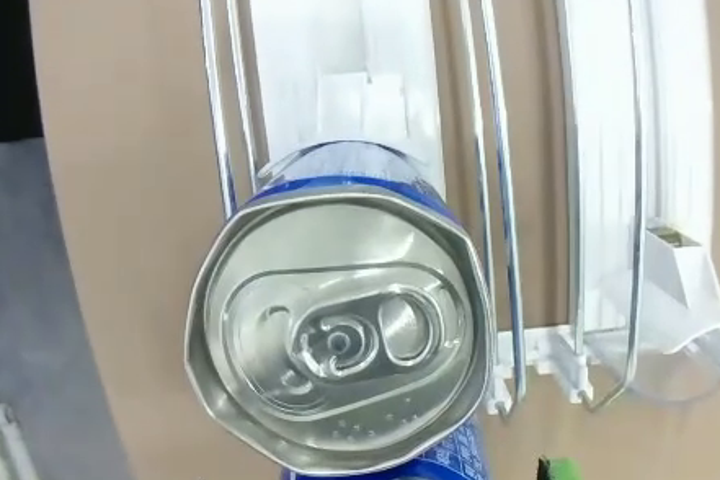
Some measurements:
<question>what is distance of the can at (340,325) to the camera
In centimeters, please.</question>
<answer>Approximately 9.6 centimeters</answer>
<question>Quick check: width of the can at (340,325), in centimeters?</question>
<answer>Approximately 5.2 centimeters</answer>
